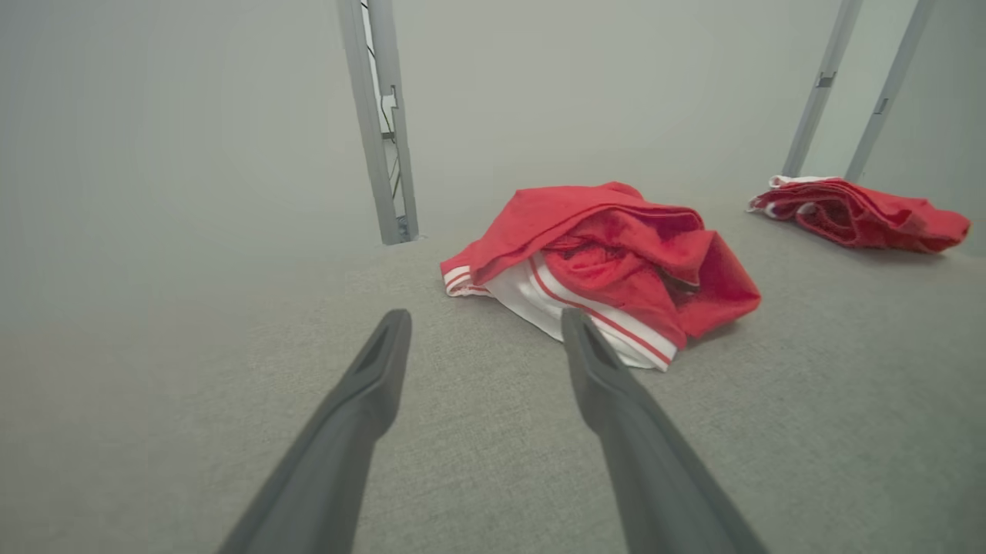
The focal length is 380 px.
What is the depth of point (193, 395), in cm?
23.0
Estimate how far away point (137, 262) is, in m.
0.568
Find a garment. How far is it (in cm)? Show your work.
Pixel: (608, 255)
Opposite edges: (492, 225), (740, 317)
Size in the image = sqrt((740 - 492)**2 + (317 - 225)**2) = 265 px
Physical size ~ 17.9 cm
Distance from the camera = focal length * physical size / size in the image = 380 * 17.9 / 265 = 25.7 cm
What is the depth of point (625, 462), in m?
0.067
